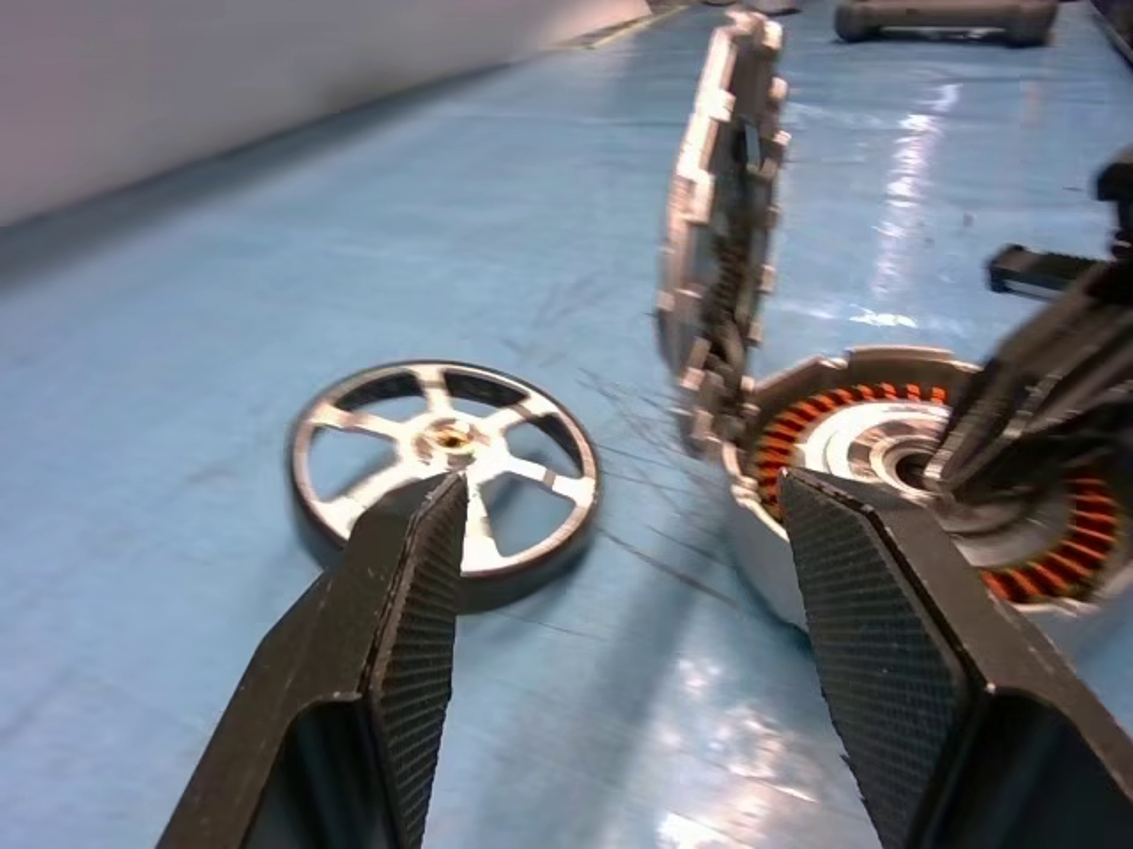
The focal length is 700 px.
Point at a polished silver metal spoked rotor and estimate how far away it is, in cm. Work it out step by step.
Position in the image: (443, 437)
Endpoints: (297, 427), (596, 508)
Size in pixels = √((596 − 297)² + (508 − 427)²) = 310 px
True size ≈ 9.3 cm
Depth = focal length × true size ÷ size in pixels = 700 × 9.3 ÷ 310 = 21.0 cm
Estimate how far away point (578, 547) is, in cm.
20.5
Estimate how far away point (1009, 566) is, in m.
0.17
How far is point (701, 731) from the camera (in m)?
0.17
